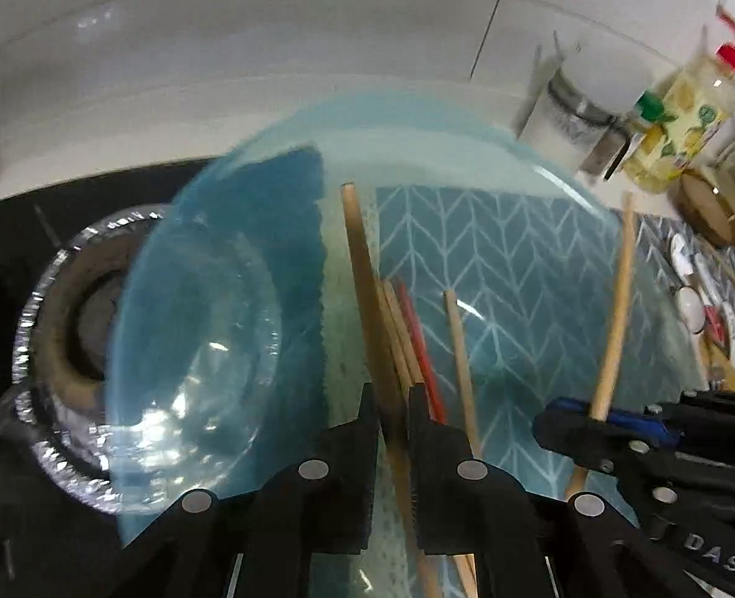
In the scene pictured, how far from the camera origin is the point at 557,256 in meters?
0.298

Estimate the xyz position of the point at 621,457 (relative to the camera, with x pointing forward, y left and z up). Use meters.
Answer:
(0.104, -0.089, -0.056)

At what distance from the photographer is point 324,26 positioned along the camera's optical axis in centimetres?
27.6

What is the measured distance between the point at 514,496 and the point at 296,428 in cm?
16.3

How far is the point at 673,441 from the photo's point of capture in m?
0.104

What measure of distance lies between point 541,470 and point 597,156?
312mm

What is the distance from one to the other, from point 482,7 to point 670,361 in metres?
0.369

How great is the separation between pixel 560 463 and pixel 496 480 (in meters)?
0.196

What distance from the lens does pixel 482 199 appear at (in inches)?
12.05

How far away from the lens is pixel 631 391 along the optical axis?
0.246m

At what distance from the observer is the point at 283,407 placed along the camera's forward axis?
0.696 ft

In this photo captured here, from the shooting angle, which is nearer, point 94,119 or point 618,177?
point 94,119

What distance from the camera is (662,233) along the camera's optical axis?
0.339 metres

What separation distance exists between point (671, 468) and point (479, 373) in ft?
0.526

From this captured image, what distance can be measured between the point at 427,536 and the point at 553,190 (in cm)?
36.4

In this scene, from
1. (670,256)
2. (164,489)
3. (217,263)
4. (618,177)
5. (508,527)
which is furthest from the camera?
(618,177)

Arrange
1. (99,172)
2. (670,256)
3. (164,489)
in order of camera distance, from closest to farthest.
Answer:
(164,489), (99,172), (670,256)

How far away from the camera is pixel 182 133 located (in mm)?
316

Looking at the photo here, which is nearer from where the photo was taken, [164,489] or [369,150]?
[164,489]

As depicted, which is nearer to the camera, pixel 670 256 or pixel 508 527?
pixel 508 527

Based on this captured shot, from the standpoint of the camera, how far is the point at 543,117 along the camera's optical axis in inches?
12.21

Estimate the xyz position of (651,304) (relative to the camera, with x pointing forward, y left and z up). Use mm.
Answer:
(290, -270, -5)

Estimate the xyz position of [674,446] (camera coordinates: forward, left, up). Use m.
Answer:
(0.103, -0.118, -0.058)
